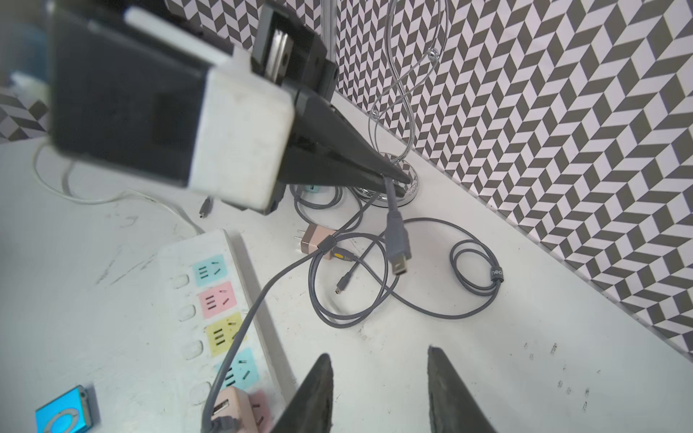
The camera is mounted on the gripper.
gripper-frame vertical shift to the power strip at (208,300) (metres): down 0.126
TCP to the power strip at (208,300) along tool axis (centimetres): 16.5
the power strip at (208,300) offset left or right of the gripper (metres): left 0.190
